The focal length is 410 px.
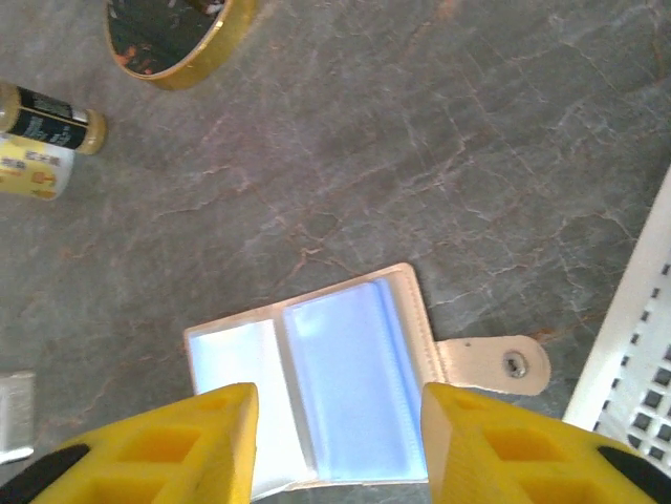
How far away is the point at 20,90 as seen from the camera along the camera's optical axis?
30.2 centimetres

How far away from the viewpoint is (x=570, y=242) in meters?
0.173

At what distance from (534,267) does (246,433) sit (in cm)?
14.5

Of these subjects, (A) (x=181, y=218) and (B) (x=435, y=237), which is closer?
(B) (x=435, y=237)

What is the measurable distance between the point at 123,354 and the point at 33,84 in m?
0.318

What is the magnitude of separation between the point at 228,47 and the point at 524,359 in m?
0.263

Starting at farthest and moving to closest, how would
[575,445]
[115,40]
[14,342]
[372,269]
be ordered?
[14,342], [115,40], [372,269], [575,445]

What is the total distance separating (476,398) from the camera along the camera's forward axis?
8.2 centimetres

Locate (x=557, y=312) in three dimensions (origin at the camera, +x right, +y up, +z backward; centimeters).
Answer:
(9.3, -2.7, -17.4)

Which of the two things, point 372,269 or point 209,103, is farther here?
point 209,103

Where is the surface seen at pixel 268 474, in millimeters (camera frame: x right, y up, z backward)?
(-41, -130, -235)

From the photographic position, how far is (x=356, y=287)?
21.4 cm

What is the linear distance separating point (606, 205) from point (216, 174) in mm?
229

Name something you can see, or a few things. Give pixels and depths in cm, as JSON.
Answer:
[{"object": "white perforated basket", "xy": [629, 368], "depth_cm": 15.9}]

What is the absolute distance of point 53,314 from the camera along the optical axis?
381mm

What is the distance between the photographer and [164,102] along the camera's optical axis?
31.7 cm

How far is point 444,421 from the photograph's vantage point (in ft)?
0.249

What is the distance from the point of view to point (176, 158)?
30.5 cm
